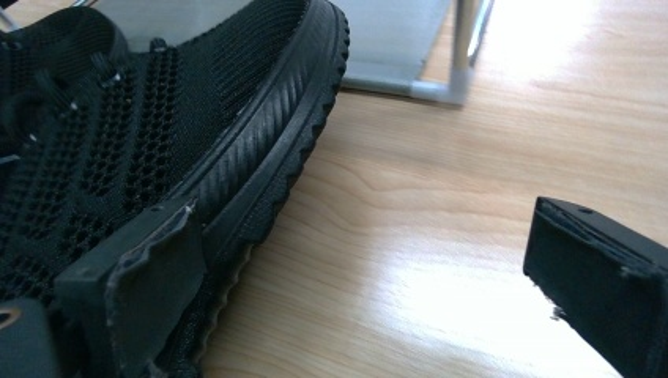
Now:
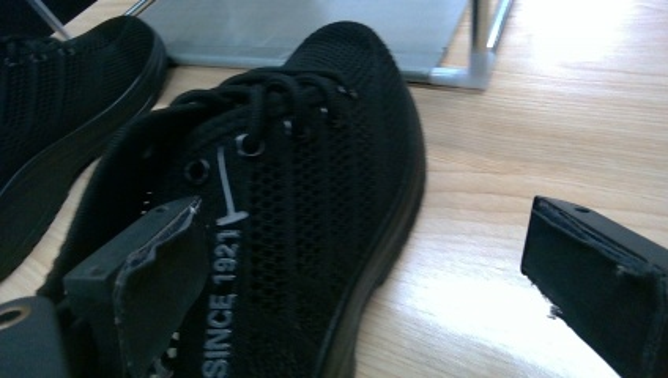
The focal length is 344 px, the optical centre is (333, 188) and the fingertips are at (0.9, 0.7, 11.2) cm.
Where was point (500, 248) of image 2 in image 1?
[481, 268]
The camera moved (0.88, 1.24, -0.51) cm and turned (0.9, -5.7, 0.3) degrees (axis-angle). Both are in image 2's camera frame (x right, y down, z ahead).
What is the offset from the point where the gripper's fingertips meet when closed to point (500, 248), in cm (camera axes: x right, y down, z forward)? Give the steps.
Match in image 1: (481, 268)
Lens distortion: small
Corrected for the turn = (481, 268) rotated by (-0.9, 5.7, -0.3) degrees = (525, 277)
Parallax in y = 277 − 248 = 29 px
Pixels from centre = 277 − 188 = 89 px
Depth = (focal length × move down − pixels from centre × move ahead) / parallax = (344 × 1.24 − 89 × (-0.51)) / 29 = (426.56 − (-45.39)) / 29 = 471.95 / 29 = 16.3 cm
Right of the camera = (x − centre x) × depth / focal length = (500 − 333) × 16.3 / 344 = 7.9 cm
Down from the camera = (y − centre y) × depth / focal length = (248 − 188) × 16.3 / 344 = 2.8 cm
From the fingertips = (right, down, depth) − fingertips = (7.9, 2.8, 16.3) − (0.9, 0.7, 11.2) = (7.0, 2.1, 5.1) cm
Between the fingers? no
